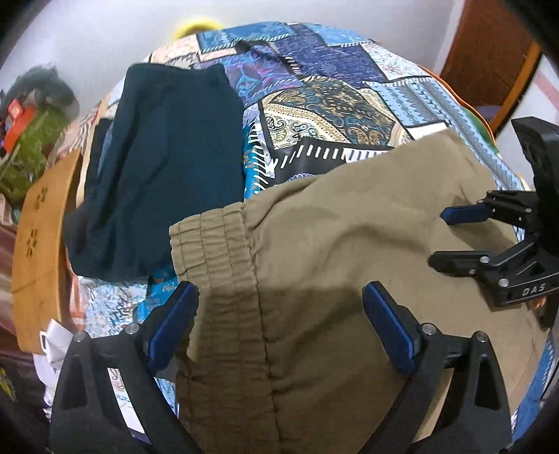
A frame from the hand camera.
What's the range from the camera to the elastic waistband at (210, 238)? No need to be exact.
12 centimeters.
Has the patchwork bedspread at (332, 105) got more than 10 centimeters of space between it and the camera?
Yep.
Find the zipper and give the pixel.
Not in the image.
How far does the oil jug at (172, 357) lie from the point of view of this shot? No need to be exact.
No oil jug in view.
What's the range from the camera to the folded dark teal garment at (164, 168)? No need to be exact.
23 centimeters.
